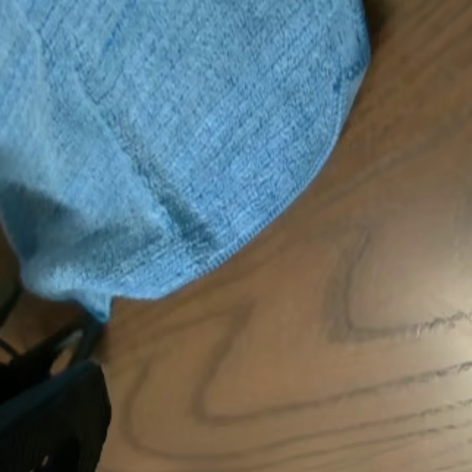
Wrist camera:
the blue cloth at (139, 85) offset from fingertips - left: 82mm; up: 36mm; forward: 166mm
